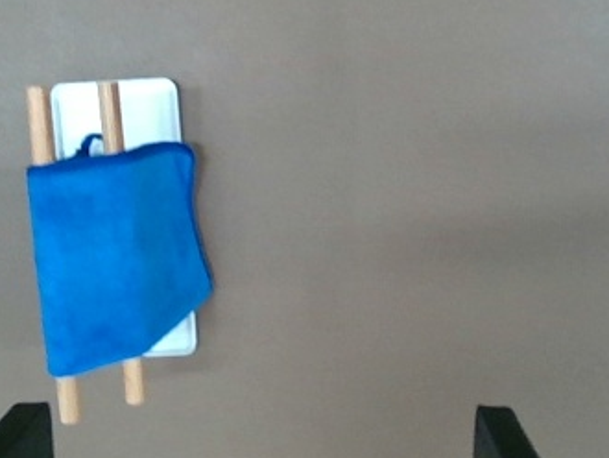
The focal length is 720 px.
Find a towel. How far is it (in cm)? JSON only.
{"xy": [115, 237], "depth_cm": 50.7}
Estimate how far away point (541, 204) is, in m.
0.62
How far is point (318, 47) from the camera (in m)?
0.61
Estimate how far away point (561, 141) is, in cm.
61.4
